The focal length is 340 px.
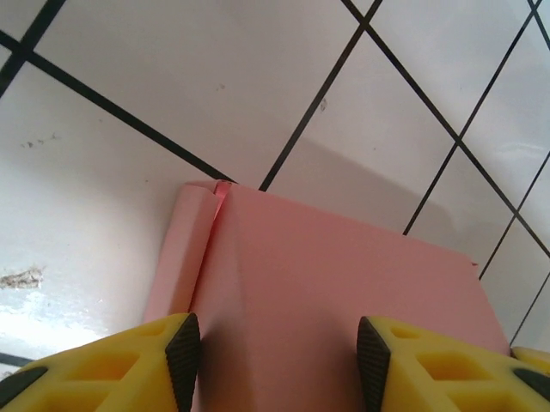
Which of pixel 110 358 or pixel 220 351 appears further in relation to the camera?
pixel 220 351

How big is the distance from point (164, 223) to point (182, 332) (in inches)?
2.70

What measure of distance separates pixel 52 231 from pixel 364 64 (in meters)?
0.156

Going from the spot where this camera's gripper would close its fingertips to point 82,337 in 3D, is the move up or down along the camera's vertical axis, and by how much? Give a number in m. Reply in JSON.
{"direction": "down", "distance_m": 0.018}

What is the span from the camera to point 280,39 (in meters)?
0.146

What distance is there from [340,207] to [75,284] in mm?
127

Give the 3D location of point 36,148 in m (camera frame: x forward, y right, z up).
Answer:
(0.115, -0.081, 0.021)

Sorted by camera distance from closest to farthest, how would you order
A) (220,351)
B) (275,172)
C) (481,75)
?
1. (220,351)
2. (275,172)
3. (481,75)

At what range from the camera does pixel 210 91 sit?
0.452 ft

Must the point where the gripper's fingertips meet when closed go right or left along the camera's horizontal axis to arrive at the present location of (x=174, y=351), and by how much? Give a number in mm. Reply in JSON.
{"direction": "left", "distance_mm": 23}

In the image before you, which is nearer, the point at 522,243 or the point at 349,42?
the point at 349,42

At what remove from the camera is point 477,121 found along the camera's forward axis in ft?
0.712

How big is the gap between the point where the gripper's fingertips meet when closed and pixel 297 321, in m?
0.008

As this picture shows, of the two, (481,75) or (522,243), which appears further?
(522,243)

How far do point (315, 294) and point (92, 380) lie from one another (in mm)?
67

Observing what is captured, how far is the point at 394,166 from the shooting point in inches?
7.58

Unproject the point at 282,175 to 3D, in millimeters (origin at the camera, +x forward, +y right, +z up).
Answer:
(161, 4, 15)

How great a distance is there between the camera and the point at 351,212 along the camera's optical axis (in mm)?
186

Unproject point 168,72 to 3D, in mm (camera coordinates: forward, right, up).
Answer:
(129, -40, 52)

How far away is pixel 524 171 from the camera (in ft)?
0.834

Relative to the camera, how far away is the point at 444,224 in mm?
225

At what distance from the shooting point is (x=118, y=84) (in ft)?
0.401

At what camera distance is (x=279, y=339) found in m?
0.093

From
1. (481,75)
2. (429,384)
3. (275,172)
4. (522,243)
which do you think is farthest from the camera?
(522,243)

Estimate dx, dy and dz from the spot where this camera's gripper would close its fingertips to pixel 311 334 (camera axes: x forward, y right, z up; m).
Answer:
(0.005, 0.010, -0.003)

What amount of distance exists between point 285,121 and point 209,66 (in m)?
0.041
